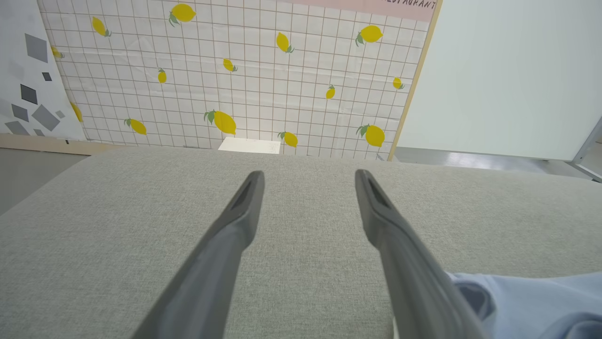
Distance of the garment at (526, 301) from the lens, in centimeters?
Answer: 18.7cm
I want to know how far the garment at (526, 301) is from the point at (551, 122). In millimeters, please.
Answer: 1401mm
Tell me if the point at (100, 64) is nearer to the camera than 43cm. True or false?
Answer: False
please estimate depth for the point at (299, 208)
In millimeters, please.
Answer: 274mm
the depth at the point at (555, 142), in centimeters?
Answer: 112.9cm
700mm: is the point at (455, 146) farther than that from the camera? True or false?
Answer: True
